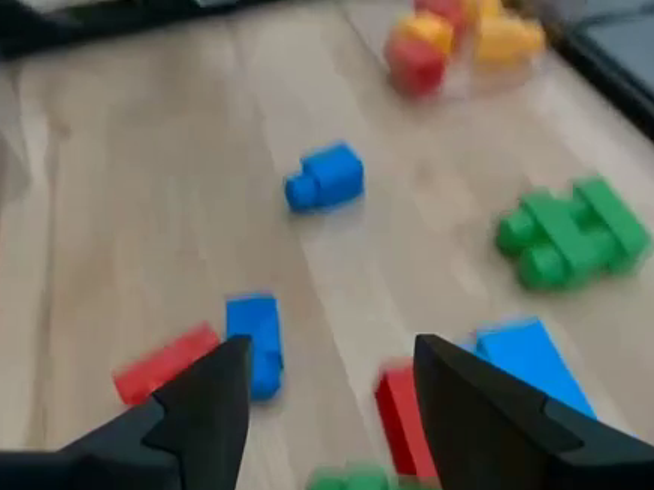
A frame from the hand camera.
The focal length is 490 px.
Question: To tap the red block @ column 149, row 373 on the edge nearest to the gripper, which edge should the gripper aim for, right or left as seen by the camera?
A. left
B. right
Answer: B.

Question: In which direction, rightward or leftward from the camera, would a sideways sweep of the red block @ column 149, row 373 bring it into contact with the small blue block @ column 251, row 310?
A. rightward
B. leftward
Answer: A.

